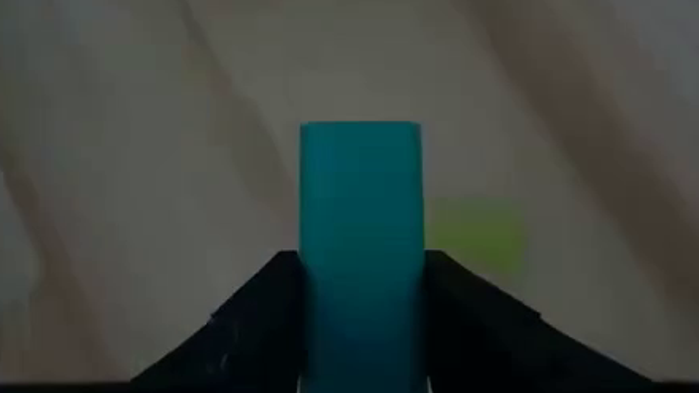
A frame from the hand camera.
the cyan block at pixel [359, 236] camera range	0.094 metres
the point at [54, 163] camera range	0.267 metres
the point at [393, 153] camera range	0.096 metres
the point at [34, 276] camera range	0.263 metres
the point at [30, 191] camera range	0.268 metres
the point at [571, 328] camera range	0.224 metres
